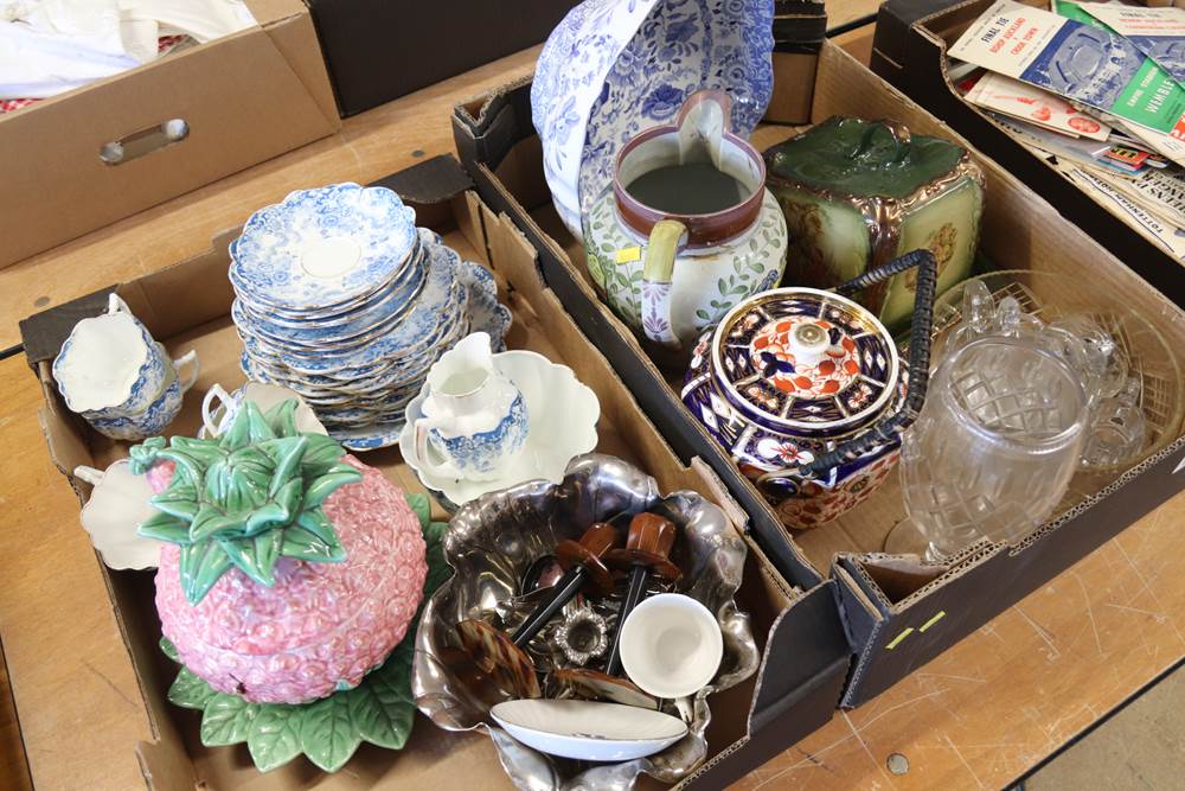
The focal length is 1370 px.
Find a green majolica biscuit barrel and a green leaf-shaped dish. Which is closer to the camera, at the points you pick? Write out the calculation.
Green majolica biscuit barrel: pixel (875, 208), depth: about 111.1 cm
Green leaf-shaped dish: pixel (324, 715), depth: about 96.1 cm
Comparison: 96.1 < 111.1
Answer: green leaf-shaped dish
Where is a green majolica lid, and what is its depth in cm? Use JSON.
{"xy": [860, 159], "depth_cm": 116.1}
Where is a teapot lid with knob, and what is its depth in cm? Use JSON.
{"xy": [806, 363], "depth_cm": 99.7}
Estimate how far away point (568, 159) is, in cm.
113.9
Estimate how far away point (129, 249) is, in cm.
134.7
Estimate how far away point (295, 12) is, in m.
1.309
